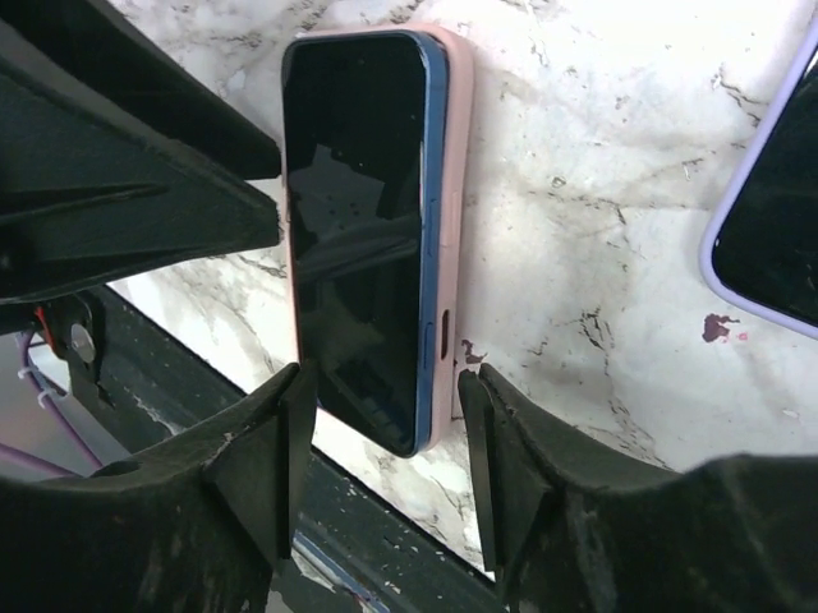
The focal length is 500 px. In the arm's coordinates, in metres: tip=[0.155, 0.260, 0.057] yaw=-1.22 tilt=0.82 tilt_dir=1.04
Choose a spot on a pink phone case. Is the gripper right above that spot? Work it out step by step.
Pink phone case: at (458, 51)
Where the gripper would land: (441, 348)
Offset right in the image ≈ 0.005 m
Offset up in the image ≈ 0.092 m
Image right, in the arm's axes = (cos(yaw), sin(yaw)) = (cos(-1.22), sin(-1.22)) = (0.344, -0.939)
Image up, in the arm's axes = (-sin(yaw), cos(yaw)) = (0.939, 0.344)
Move = offset right * image right + offset up * image up = 0.005 * (0.344, -0.939) + 0.092 * (0.939, 0.344) = (0.088, 0.027) m
Goal = tip + move = (0.155, 0.260) + (0.088, 0.027) = (0.243, 0.287) m
Distance to move = sqrt(0.088^2 + 0.027^2) = 0.092 m
Lined up (within 0.02 m)? 0.092 >= 0.02, so no
